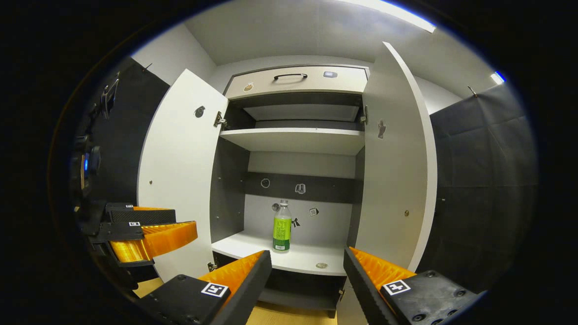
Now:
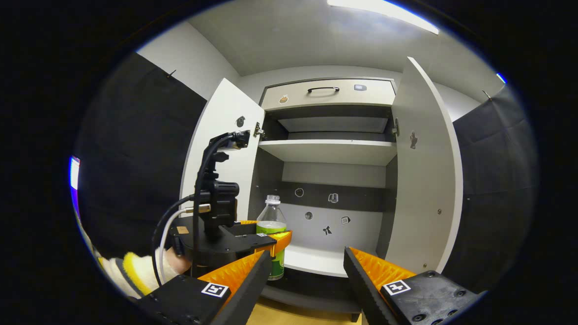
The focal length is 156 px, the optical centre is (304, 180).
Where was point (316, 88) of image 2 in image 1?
[283, 75]
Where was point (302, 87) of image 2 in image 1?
[269, 74]
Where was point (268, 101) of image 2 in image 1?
[232, 90]
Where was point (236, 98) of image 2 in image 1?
[197, 88]
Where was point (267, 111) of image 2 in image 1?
[230, 100]
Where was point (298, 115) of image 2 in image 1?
[264, 103]
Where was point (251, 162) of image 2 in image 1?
[212, 152]
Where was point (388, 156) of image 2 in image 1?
[357, 145]
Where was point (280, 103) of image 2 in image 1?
[245, 91]
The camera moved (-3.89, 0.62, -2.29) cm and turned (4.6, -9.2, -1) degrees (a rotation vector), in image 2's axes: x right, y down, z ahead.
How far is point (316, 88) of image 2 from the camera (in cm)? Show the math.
In image 1: (283, 75)
Lens distortion: too large to triangulate
Depth by eye ≈ 47.3 cm
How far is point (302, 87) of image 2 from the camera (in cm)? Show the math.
In image 1: (269, 74)
Lens distortion: too large to triangulate
Depth by eye ≈ 50.9 cm
